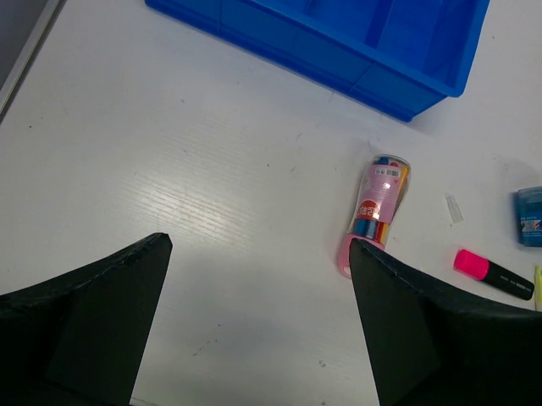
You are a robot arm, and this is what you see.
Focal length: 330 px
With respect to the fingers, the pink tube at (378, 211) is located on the right.
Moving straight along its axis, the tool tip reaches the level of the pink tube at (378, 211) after 0.133 m.
